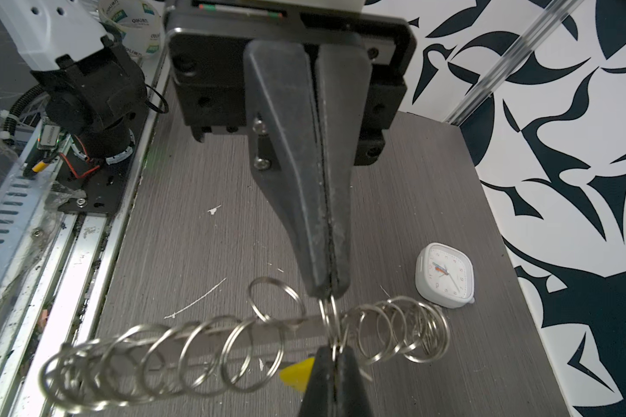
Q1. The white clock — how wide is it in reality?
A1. 4.1 in

